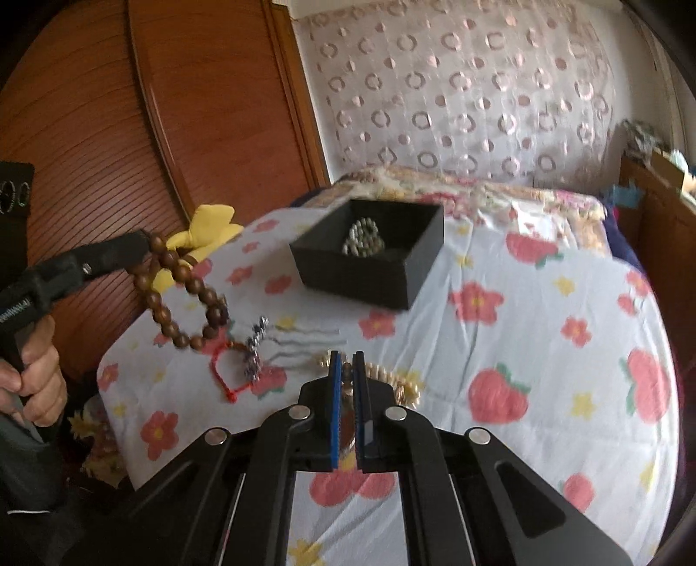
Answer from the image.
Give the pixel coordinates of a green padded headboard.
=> The camera can't see the green padded headboard from here.
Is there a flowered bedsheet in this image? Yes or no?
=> Yes.
